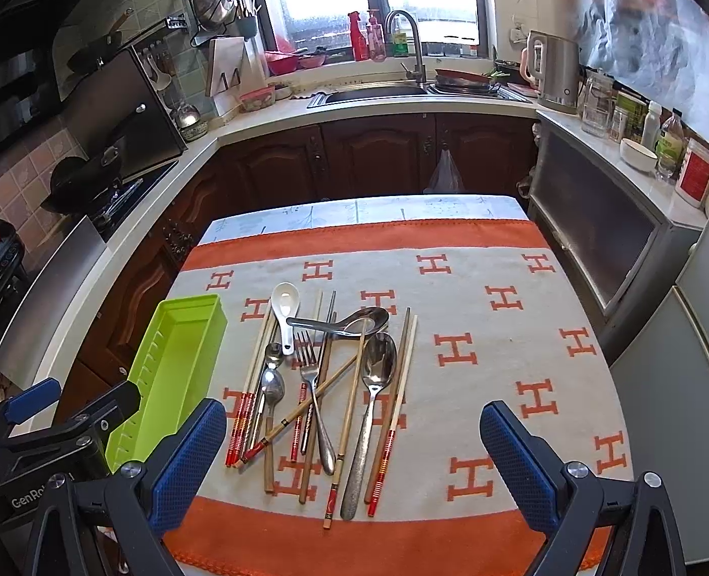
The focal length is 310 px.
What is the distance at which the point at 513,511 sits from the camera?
0.213 meters

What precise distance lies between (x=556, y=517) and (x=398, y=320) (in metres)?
0.345

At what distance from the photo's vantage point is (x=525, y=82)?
95.4cm

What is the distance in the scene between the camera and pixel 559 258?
32.39 inches

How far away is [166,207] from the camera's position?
66.6 cm

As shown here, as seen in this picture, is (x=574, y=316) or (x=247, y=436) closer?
(x=247, y=436)

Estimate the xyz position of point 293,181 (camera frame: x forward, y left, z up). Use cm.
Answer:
(103.8, 21.1, 37.9)

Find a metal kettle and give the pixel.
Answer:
(554, 73)

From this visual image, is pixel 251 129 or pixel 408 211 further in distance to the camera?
pixel 251 129

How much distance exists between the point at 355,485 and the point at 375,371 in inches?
4.99

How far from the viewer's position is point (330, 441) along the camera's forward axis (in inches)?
11.62

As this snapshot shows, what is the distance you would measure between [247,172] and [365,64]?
30.31 inches

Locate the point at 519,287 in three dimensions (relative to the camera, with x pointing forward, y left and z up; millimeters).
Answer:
(405, -238, 5)

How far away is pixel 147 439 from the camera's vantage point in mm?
307

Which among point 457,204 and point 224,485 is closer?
point 224,485

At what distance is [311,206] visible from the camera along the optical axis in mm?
629

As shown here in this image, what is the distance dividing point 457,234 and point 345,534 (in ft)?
1.518

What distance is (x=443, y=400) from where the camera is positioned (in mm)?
311

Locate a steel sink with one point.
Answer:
(369, 93)

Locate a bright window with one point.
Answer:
(374,6)
